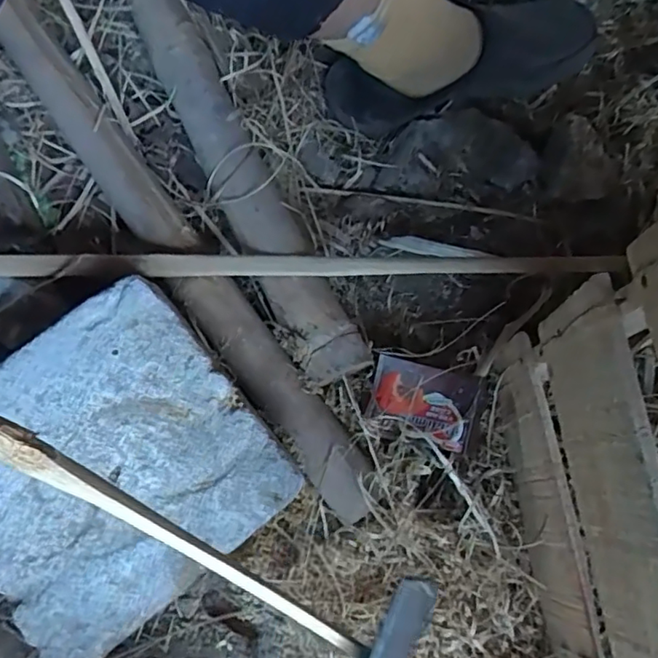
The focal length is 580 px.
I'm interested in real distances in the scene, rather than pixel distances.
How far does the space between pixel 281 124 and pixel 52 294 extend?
25.9cm

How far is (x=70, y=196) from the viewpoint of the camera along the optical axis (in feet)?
1.77

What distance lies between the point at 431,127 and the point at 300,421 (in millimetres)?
320

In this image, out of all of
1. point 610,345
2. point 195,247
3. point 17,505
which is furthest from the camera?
point 195,247

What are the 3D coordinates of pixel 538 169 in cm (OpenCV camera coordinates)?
(20.2, -15.3, 55.9)

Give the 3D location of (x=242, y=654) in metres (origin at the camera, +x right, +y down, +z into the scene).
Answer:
(-0.066, 0.249, 0.445)

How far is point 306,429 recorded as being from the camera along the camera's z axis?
45.7 cm

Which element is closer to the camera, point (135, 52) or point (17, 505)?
point (17, 505)

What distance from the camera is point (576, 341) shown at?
33.4 cm

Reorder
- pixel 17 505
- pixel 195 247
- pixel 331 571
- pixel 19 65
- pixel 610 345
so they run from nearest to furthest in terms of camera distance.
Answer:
pixel 610 345, pixel 17 505, pixel 331 571, pixel 195 247, pixel 19 65

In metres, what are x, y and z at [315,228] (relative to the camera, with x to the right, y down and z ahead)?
(-0.013, -0.093, 0.543)

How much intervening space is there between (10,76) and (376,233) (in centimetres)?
38.7

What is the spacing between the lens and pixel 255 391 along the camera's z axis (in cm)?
46.6

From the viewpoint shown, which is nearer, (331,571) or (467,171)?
(331,571)

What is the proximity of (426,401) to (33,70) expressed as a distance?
46.8 centimetres

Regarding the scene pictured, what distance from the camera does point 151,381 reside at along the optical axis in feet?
1.28

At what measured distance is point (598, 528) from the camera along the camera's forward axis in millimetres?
334

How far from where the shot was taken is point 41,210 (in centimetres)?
53.7

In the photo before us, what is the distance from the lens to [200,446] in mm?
388

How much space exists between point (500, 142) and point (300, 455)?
13.97 inches

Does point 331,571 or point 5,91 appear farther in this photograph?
point 5,91

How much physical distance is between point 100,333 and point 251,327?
12.0cm

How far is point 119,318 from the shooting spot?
39.7 cm
